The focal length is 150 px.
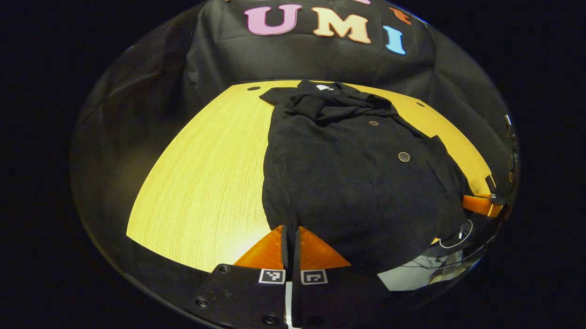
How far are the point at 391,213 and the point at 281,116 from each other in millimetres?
249

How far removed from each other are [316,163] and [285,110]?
14.9cm

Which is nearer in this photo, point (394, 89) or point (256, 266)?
point (256, 266)

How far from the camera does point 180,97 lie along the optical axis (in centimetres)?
53.3

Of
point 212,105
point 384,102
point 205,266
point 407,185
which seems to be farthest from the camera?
point 212,105

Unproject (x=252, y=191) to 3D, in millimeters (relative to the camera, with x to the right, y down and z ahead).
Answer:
(-47, 36, 165)

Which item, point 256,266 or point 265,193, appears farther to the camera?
point 265,193

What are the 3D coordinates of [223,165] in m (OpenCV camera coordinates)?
(-0.099, 0.001, 0.197)

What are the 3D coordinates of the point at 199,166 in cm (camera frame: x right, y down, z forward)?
(-14.3, 0.3, 19.6)

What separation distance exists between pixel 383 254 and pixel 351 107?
11.58 inches

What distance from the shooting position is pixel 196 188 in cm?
16.7

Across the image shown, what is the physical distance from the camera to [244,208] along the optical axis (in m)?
0.150

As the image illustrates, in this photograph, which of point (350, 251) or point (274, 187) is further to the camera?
point (274, 187)

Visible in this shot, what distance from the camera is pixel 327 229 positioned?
4.94 inches

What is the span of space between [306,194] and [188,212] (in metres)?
0.146

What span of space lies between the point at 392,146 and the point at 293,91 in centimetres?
30.7

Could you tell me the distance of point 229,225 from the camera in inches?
5.27

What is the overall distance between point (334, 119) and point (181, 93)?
79.7 centimetres

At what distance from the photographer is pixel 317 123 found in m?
0.249

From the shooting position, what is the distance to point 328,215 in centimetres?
13.4

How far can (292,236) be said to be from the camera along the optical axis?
0.394 feet

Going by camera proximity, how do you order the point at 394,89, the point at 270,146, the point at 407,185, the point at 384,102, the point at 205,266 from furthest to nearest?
the point at 394,89 → the point at 384,102 → the point at 270,146 → the point at 407,185 → the point at 205,266

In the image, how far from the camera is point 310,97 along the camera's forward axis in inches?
10.35
